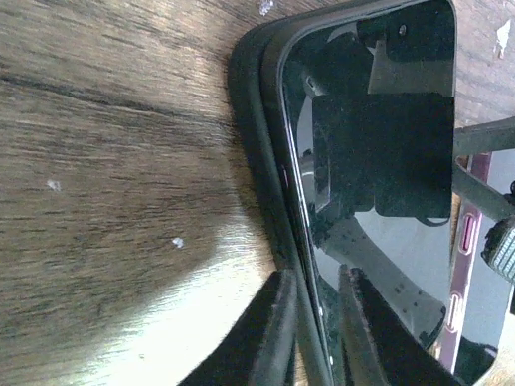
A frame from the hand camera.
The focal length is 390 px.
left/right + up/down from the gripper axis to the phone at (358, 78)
11 mm to the right; 46 mm up
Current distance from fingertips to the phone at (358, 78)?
55 mm
